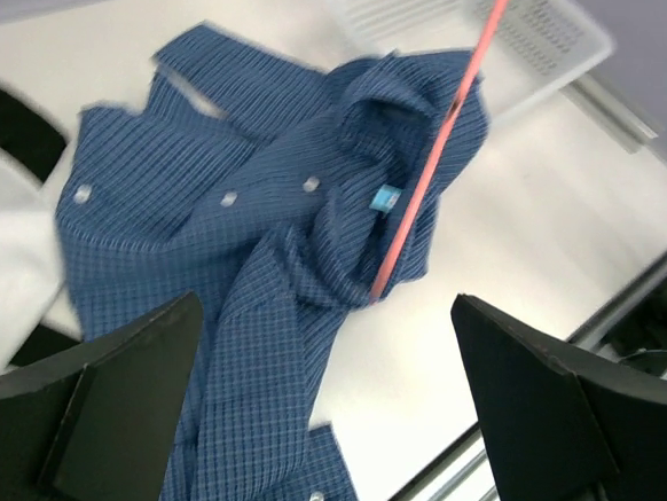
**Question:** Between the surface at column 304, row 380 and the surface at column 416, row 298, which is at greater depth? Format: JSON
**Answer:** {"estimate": "surface at column 416, row 298"}

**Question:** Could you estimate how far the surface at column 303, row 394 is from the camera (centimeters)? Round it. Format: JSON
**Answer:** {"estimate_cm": 39}

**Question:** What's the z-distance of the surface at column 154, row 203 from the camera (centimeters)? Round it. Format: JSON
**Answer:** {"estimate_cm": 45}

